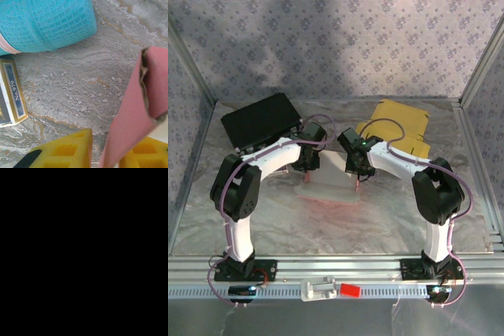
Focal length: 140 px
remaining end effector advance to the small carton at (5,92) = 0.033 m
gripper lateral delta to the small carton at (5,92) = 0.085 m to the left
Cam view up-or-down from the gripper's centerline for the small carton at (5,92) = up
